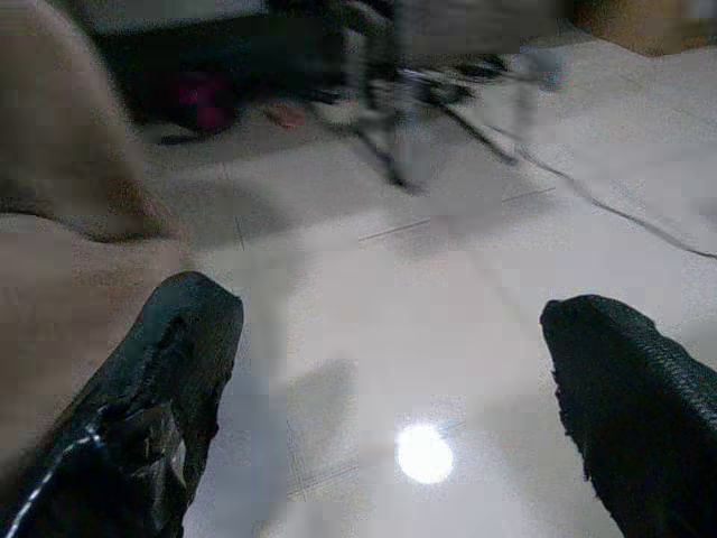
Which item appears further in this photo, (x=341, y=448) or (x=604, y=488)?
(x=341, y=448)

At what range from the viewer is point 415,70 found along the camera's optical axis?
3.633 feet

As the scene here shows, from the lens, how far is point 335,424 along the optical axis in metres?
0.844

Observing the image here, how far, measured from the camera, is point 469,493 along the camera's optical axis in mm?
747

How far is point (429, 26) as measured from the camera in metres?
0.986

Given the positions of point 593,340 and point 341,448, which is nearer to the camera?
point 593,340

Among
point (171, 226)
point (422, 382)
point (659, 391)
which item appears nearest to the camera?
point (659, 391)

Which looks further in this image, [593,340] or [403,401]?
[403,401]

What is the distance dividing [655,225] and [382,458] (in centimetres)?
92.4

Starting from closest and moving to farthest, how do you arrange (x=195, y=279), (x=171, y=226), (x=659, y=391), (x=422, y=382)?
(x=659, y=391)
(x=195, y=279)
(x=171, y=226)
(x=422, y=382)

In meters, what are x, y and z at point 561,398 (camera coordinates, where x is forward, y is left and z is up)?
(0.096, -0.043, -0.028)

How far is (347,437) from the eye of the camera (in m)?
0.825

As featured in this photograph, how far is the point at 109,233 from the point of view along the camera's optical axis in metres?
0.650

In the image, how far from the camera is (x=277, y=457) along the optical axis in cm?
80.2

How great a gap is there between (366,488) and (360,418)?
122 mm

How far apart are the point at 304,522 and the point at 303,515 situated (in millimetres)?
12

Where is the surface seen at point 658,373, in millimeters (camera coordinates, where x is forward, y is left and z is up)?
(68, -45, -16)

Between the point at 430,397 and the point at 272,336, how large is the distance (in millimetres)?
354

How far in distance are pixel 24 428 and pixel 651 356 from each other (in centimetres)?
57.7

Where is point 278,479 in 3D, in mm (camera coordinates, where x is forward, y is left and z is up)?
(778, 138, -370)

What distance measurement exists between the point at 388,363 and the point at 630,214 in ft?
2.601

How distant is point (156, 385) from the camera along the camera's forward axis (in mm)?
64

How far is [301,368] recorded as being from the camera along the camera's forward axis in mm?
923
